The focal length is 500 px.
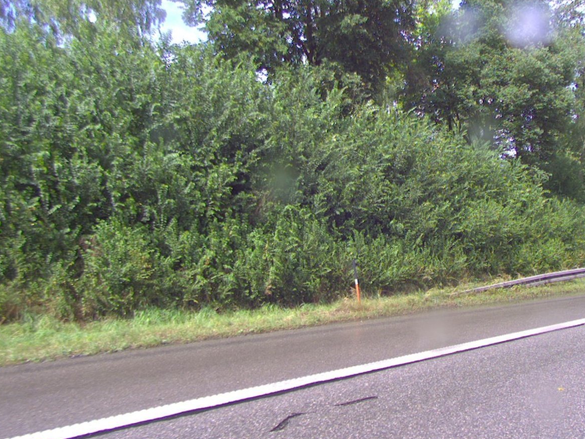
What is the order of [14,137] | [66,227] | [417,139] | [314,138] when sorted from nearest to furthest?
[66,227]
[14,137]
[314,138]
[417,139]

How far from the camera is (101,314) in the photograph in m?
10.0

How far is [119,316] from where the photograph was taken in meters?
10.1

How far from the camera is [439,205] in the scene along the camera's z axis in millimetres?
16276

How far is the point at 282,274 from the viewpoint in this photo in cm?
1229

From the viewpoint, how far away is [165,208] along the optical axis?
1122cm

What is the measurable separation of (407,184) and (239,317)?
9.43 m

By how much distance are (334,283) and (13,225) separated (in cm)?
746

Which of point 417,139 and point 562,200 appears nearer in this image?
point 417,139

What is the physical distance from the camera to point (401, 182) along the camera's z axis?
17.2 meters

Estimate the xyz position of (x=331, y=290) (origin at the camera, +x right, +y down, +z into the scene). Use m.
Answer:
(1.08, 1.87, 13.42)

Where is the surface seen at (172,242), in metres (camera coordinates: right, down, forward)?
(-2.55, 0.49, 10.89)

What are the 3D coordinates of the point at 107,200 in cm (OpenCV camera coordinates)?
(-401, -40, 1129)

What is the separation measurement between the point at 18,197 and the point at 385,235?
10.2 m

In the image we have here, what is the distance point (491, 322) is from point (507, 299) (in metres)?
4.69

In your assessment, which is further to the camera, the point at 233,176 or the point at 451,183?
the point at 451,183

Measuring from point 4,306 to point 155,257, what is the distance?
2860 millimetres

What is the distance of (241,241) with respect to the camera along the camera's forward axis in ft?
39.3

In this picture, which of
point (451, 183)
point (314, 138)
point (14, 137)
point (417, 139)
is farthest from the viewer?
point (451, 183)

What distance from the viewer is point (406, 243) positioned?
1555cm

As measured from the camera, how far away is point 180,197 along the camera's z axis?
1140cm

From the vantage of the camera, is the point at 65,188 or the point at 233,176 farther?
the point at 233,176

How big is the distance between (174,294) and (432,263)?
28.1ft
